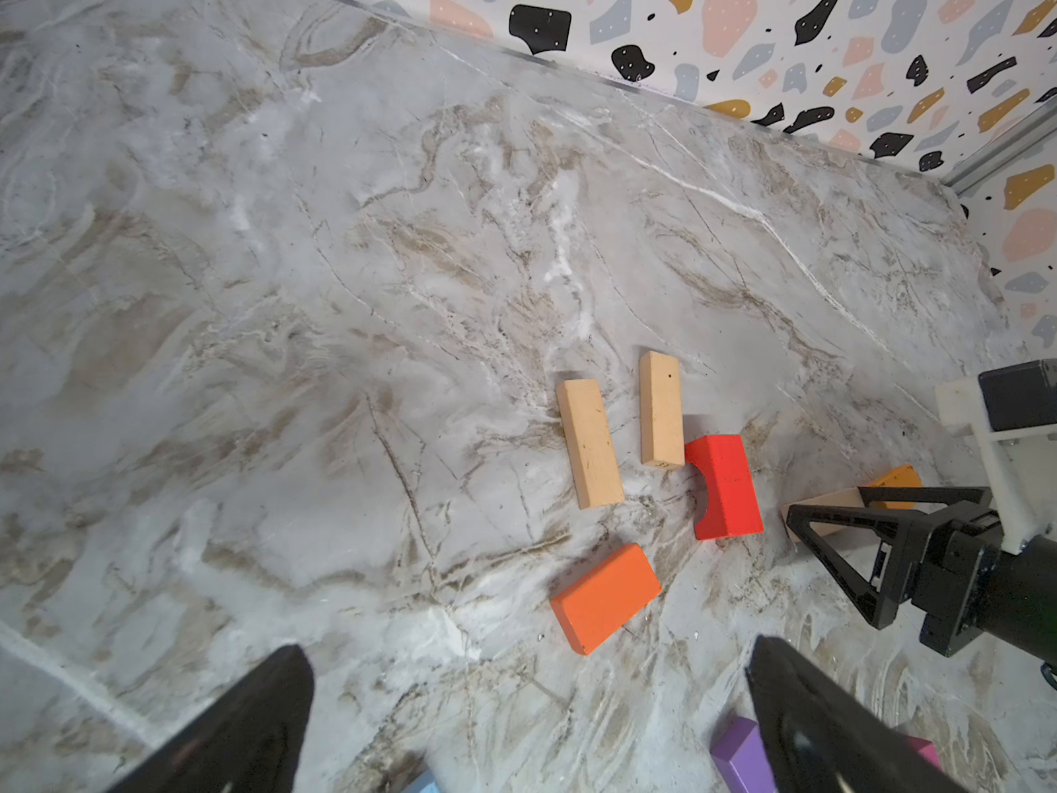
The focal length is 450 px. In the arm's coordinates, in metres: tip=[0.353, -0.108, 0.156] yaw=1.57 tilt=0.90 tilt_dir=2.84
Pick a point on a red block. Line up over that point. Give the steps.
Red block: at (715, 453)
Going straight down, the gripper lands at: (425, 636)
Error right in the image ≈ 0.172 m
Error up in the image ≈ 0.097 m
Image right, in the arm's axes = (cos(yaw), sin(yaw)) = (cos(1.57), sin(1.57)) = (0.001, 1.000)
Image up, in the arm's axes = (-sin(yaw), cos(yaw)) = (-1.000, 0.001)
Move = error right × image right + error up × image up = 0.172 × (0.001, 1.000) + 0.097 × (-1.000, 0.001) = (-0.097, 0.172) m
Target = tip + move = (0.353, -0.108) + (-0.097, 0.172) = (0.256, 0.064) m
Distance to move = √((-0.097)² + 0.172²) = 0.197 m
Lined up before moving (within 0.02 m)? 0.197 ≥ 0.02, so no
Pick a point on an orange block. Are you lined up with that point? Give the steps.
Orange block: at (618, 587)
Going straight down, the gripper lands at: (425, 636)
Error right in the image ≈ 0.103 m
Error up in the image ≈ 0.021 m
Image right, in the arm's axes = (cos(yaw), sin(yaw)) = (cos(1.57), sin(1.57)) = (0.001, 1.000)
Image up, in the arm's axes = (-sin(yaw), cos(yaw)) = (-1.000, 0.001)
Move = error right × image right + error up × image up = 0.103 × (0.001, 1.000) + 0.021 × (-1.000, 0.001) = (-0.021, 0.103) m
Target = tip + move = (0.353, -0.108) + (-0.021, 0.103) = (0.332, -0.005) m
Distance to move = √((-0.021)² + 0.103²) = 0.105 m
Lined up (within 0.02 m)? 0.105 ≥ 0.02, so no
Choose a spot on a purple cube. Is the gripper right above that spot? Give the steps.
Purple cube: at (736, 753)
Going straight down, the gripper lands at: (425, 636)
Error right in the image ≈ 0.173 m
Error up in the image ≈ -0.059 m
Image right, in the arm's axes = (cos(yaw), sin(yaw)) = (cos(1.57), sin(1.57)) = (0.001, 1.000)
Image up, in the arm's axes = (-sin(yaw), cos(yaw)) = (-1.000, 0.001)
Move = error right × image right + error up × image up = 0.173 × (0.001, 1.000) + (-0.059) × (-1.000, 0.001) = (0.059, 0.173) m
Target = tip + move = (0.353, -0.108) + (0.059, 0.173) = (0.412, 0.065) m
Distance to move = √(0.059² + 0.173²) = 0.183 m
Lined up (within 0.02 m)? 0.183 ≥ 0.02, so no
